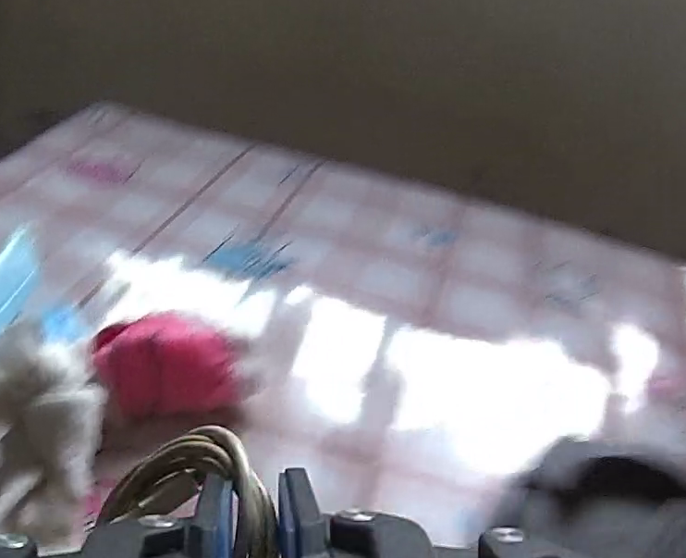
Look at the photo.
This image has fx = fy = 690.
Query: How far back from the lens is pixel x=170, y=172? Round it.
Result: Pixel x=170, y=172 sits about 56 centimetres away.
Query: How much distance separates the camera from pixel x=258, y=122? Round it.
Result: Maybe 118 centimetres.
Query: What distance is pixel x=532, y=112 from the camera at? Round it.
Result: That's 111 centimetres.
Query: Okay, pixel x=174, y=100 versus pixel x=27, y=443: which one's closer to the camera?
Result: Pixel x=27, y=443 is closest.
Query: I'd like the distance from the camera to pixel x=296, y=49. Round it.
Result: About 111 centimetres from the camera.
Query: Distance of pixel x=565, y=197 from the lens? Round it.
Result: Around 117 centimetres.
